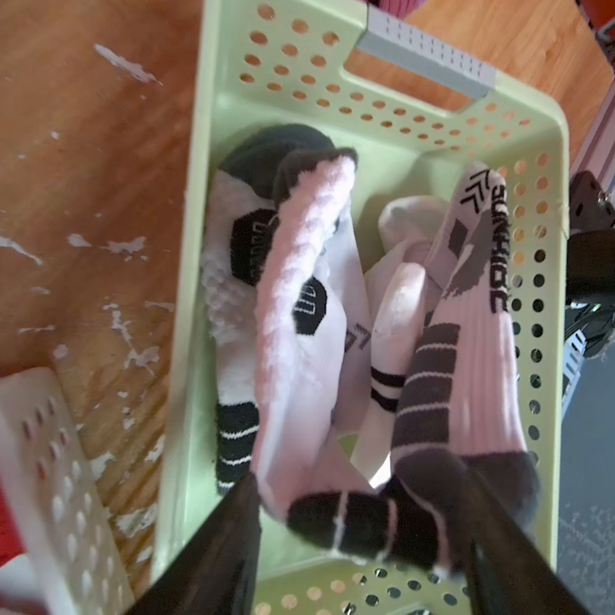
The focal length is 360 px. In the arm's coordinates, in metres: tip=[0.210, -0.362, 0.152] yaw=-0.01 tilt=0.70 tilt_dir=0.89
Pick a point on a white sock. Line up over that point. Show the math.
White sock: at (399, 316)
Where the gripper would land: (358, 488)
Error right in the image ≈ 0.050 m
Error up in the image ≈ 0.042 m
Image right, in the arm's axes = (cos(yaw), sin(yaw)) = (cos(-0.01), sin(-0.01)) = (1.000, -0.010)
Image up, in the arm's axes = (-sin(yaw), cos(yaw)) = (0.010, 1.000)
Move = error right × image right + error up × image up = 0.050 × (1.000, -0.010) + 0.042 × (0.010, 1.000) = (0.050, 0.042) m
Target = tip + move = (0.210, -0.362) + (0.050, 0.042) = (0.260, -0.320) m
Distance to move = √(0.050² + 0.042²) = 0.065 m
Lined up before moving (within 0.02 m)? 0.065 ≥ 0.02, so no
